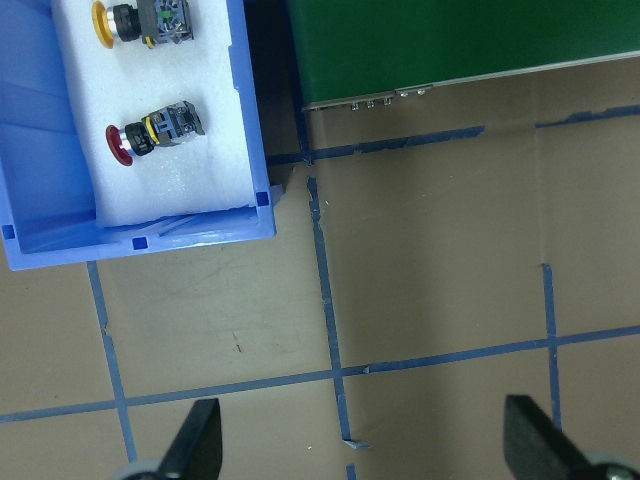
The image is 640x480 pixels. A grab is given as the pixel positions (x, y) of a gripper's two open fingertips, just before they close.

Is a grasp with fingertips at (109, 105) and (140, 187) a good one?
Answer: Yes

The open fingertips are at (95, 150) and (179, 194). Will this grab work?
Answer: No

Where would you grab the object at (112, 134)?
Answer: [[125, 167], [192, 97]]

